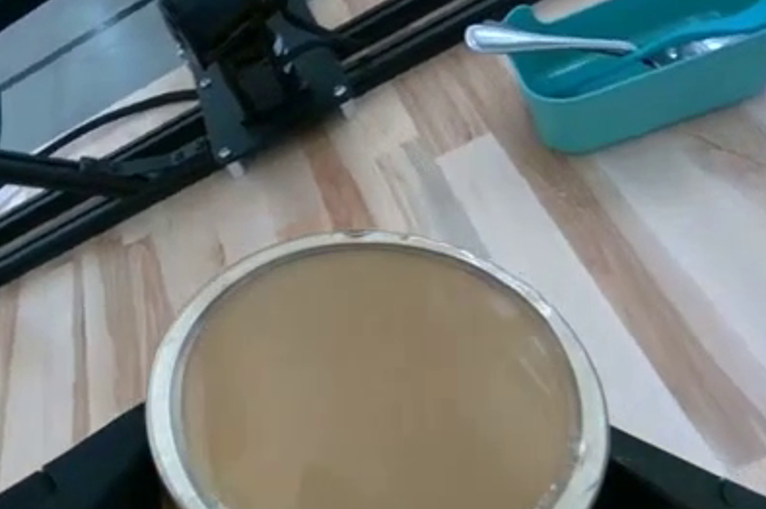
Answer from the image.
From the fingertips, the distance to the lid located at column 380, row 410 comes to 0.025 meters.
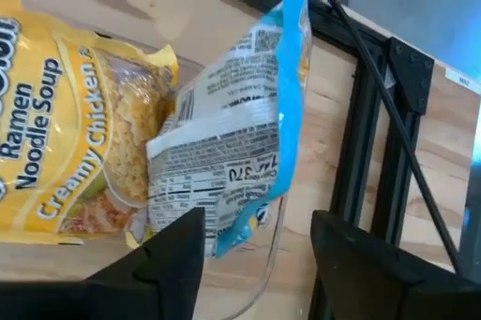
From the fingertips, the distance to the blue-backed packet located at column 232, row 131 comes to 0.037 meters.
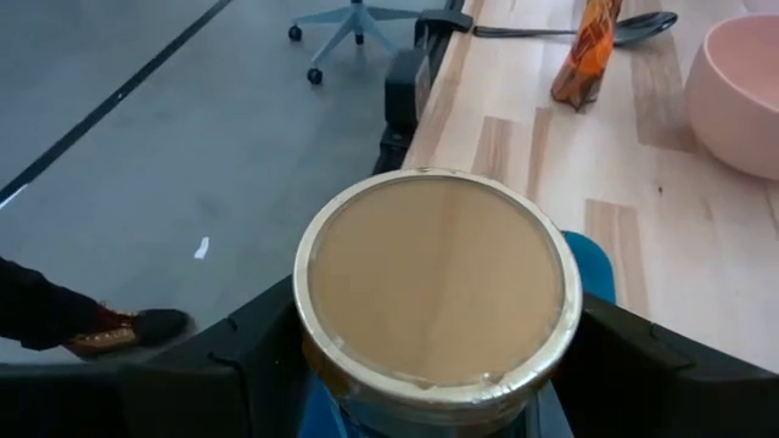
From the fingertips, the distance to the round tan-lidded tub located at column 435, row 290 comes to 0.028 meters.
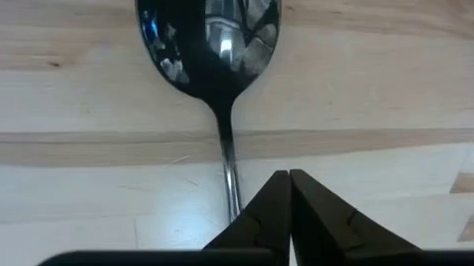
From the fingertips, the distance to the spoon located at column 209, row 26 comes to 0.059 meters.
